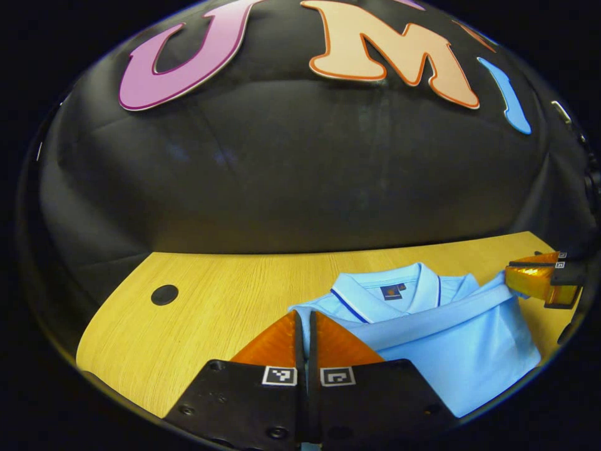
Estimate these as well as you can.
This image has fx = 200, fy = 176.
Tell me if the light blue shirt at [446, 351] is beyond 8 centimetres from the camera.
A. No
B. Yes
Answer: B
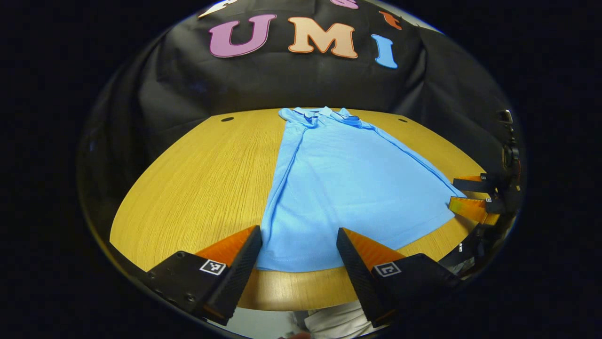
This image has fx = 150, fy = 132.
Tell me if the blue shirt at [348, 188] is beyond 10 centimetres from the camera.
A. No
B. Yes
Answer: B
